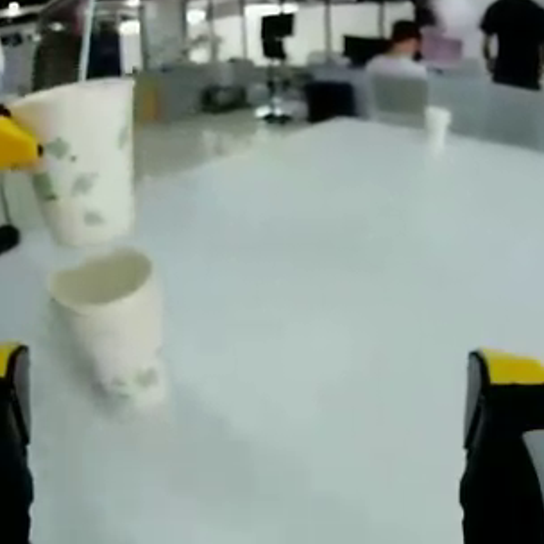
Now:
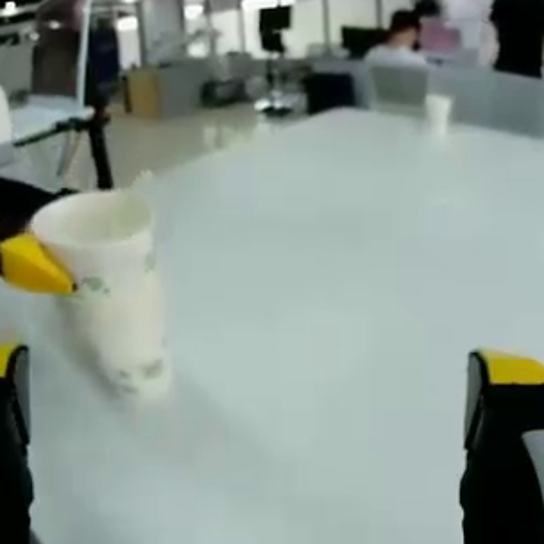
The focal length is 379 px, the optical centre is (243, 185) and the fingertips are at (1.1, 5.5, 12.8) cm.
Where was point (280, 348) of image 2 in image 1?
[273, 358]
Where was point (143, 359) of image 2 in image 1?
[137, 369]
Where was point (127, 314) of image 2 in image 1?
[122, 325]
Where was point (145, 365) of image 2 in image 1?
[140, 375]
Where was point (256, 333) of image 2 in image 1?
[251, 344]
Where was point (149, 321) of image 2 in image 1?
[144, 332]
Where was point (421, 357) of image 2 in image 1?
[415, 366]
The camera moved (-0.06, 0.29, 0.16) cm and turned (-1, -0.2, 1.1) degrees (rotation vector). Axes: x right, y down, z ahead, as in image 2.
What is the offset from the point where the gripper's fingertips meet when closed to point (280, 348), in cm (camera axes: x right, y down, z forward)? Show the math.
In image 1: (273, 358)
Lens distortion: too large to triangulate
Depth: about 28.8 cm
Right of the camera: about 3.0 cm
Down from the camera: about 13.2 cm
Offset = (right, down, depth) - fingertips = (3.0, 13.2, 28.8) - (1.1, 5.5, 12.8) = (1.9, 7.7, 16.0) cm
Would the fingertips close on that exact spot? no
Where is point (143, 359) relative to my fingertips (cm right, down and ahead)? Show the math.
In image 1: (137, 369)
Lens distortion: too large to triangulate
Depth: about 22.3 cm
Right of the camera: about -6.6 cm
Down from the camera: about 11.4 cm
Offset = (right, down, depth) - fingertips = (-6.6, 11.4, 22.3) - (1.1, 5.5, 12.8) = (-7.7, 5.9, 9.5) cm
Would the fingertips close on that exact spot? no
